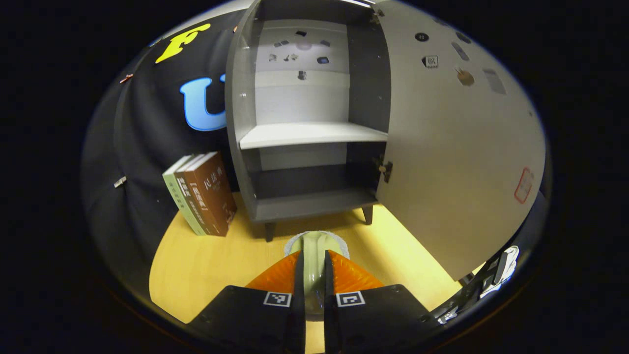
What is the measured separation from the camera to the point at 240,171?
0.297 meters

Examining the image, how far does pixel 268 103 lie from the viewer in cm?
48.6

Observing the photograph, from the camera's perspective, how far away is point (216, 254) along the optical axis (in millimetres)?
348

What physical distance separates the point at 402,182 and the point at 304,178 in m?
0.308

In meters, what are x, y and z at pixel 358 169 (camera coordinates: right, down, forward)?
(0.157, -0.038, 0.527)

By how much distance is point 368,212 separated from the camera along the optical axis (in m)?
0.458

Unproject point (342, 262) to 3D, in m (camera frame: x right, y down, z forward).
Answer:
(0.023, 0.074, 0.106)

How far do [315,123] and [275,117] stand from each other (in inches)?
5.97

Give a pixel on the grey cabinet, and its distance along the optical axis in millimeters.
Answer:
(304, 211), 370 millimeters

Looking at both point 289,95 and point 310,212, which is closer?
point 310,212

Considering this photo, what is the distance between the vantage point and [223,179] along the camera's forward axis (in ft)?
1.578

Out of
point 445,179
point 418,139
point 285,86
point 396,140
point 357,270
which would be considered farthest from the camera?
point 285,86

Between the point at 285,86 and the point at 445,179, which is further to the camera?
the point at 285,86

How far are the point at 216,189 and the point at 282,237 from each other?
0.886 feet

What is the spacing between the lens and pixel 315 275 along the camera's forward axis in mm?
99

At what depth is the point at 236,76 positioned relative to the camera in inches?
8.54

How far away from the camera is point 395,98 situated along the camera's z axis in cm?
28.0

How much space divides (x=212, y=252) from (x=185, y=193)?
0.702 feet

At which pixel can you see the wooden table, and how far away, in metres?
(206, 265), 0.304 metres
